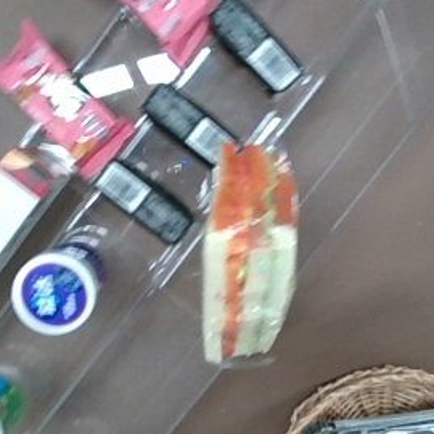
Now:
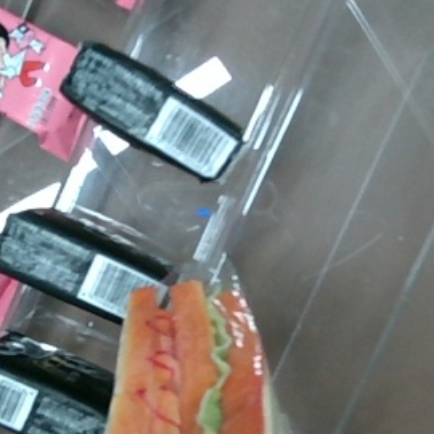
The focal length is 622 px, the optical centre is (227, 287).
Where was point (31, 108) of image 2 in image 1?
[165, 22]
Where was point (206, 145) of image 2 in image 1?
[280, 71]
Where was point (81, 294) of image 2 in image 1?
[188, 140]
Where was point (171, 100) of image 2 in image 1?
[268, 40]
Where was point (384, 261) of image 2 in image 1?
[358, 185]
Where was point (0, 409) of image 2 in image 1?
[123, 197]
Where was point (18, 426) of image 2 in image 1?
[131, 210]
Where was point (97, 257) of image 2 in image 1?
[203, 120]
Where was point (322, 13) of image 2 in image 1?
[357, 8]
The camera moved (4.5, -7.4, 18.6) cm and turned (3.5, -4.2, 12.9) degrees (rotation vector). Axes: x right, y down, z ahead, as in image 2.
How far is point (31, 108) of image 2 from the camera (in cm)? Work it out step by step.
Match in image 1: (165, 22)
Lens distortion: small
With the camera's turn undone = (165, 22) rotated by (-3.5, 4.2, -12.9) degrees = (160, 82)
Shift in x = 160 − 31 = 129 px
Pixels from centre = 160 − 227 = -67 px
Depth = (focal length × move right − pixels from centre × move ahead) ÷ shift = (622 × 4.5 − (-67) × 18.6) ÷ 129 = (2799 − (-1246.2)) ÷ 129 = 4045.2 ÷ 129 = 31.4 cm
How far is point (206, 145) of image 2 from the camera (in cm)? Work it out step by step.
Match in image 1: (280, 71)
Lens distortion: small
With the camera's turn undone = (280, 71) rotated by (-3.5, 4.2, -12.9) degrees = (280, 100)
Shift in x = 280 − 206 = 74 px
Pixels from centre = 280 − 227 = 53 px
Depth = (focal length × move right − pixels from centre × move ahead) ÷ shift = (622 × 4.5 − 53 × 18.6) ÷ 74 = (2799 − 985.8) ÷ 74 = 1813.2 ÷ 74 = 24.5 cm
